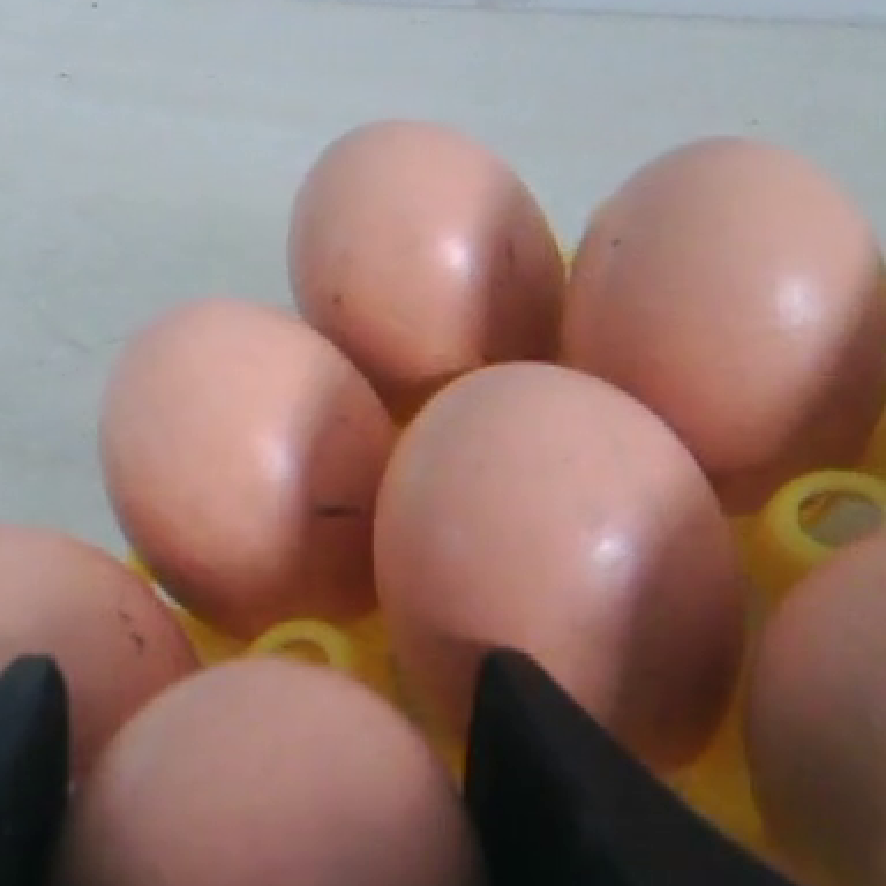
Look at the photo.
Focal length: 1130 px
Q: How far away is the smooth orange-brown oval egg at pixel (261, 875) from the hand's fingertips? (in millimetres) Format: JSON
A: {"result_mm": 33}
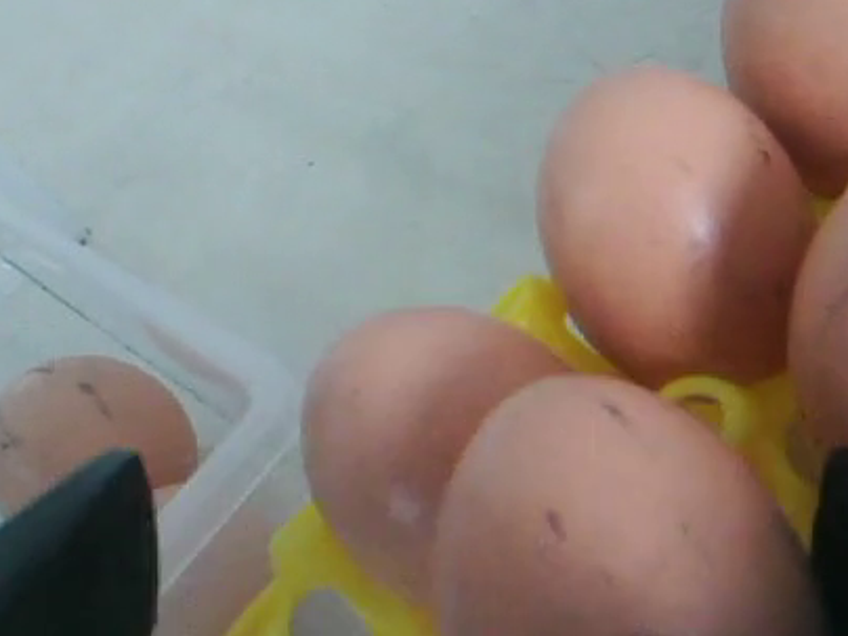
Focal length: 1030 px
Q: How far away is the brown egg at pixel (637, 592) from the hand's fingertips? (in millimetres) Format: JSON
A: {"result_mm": 32}
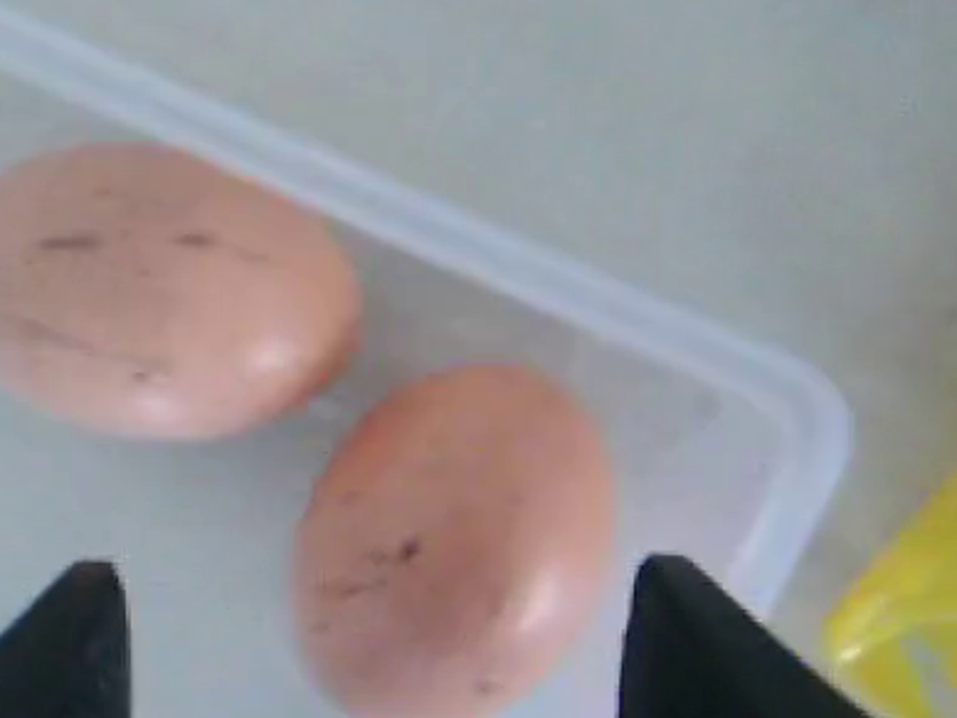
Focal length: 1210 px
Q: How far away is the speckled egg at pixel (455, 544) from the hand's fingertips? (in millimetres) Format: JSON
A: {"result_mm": 40}
